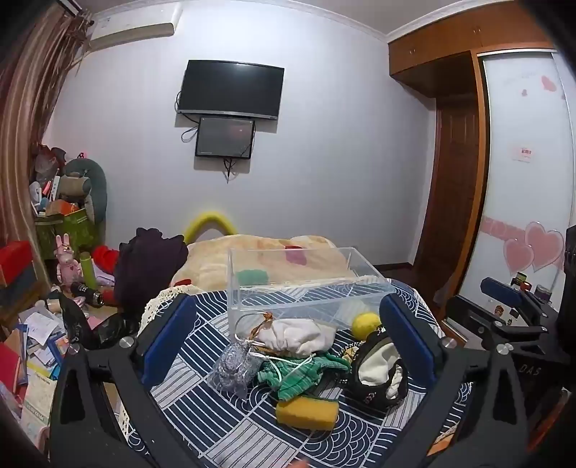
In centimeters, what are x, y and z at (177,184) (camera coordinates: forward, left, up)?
(144.3, 80.8, 35.6)

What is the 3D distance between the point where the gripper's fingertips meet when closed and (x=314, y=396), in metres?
0.155

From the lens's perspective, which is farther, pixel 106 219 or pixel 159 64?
pixel 106 219

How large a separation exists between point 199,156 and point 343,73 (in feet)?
4.525

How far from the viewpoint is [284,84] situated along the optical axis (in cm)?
142.3

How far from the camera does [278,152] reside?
158.5cm

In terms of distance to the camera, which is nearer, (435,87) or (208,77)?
(208,77)

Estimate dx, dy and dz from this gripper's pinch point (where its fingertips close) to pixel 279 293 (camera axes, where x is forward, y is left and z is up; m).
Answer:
(0.272, 0.017, -0.078)

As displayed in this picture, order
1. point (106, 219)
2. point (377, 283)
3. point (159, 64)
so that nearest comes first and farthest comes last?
point (377, 283), point (159, 64), point (106, 219)

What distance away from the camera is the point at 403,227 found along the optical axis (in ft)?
7.081

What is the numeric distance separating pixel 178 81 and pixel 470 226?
2225 millimetres

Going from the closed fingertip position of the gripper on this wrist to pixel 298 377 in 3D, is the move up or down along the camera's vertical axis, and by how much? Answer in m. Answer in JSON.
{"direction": "down", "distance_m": 0.119}

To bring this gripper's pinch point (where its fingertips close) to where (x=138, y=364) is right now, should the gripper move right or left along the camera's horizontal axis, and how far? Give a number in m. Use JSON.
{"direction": "left", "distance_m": 0.056}

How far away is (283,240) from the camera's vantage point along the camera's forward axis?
969 millimetres

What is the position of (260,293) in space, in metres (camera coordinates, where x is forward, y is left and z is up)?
(0.396, 0.052, -0.112)

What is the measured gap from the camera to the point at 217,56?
1.209 meters

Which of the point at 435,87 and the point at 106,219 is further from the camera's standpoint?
the point at 435,87

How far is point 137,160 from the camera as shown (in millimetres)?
1286

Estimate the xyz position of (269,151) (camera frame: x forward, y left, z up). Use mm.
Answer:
(1564, 145, 603)

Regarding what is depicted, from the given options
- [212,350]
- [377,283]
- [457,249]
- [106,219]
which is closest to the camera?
[212,350]

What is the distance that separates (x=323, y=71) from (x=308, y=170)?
876 mm

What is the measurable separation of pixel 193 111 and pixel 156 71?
528 millimetres

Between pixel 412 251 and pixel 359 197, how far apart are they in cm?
103.6

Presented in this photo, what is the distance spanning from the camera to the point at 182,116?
1297 mm

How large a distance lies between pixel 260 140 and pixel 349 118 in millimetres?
783

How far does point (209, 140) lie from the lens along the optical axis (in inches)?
53.28

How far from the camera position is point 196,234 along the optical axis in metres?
1.585
